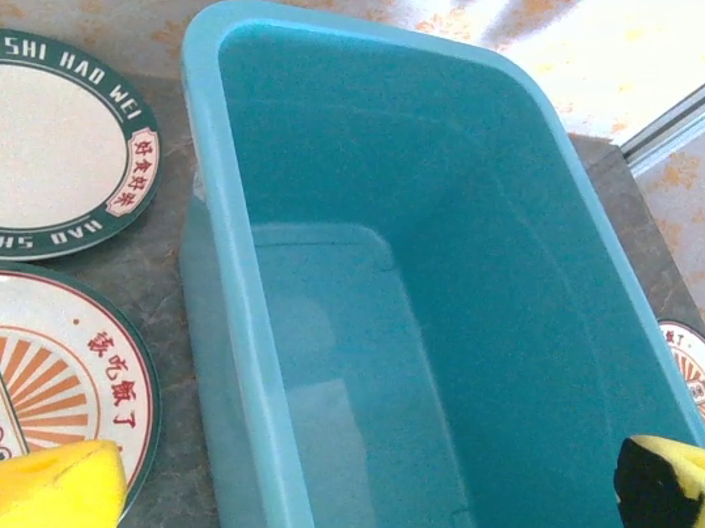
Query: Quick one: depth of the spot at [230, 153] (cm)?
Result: 20.0
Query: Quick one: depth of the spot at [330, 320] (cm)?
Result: 39.6
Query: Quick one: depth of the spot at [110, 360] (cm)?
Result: 30.9
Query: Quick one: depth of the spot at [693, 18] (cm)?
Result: 53.5
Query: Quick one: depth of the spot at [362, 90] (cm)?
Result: 30.2
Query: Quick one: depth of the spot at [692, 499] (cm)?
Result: 7.0
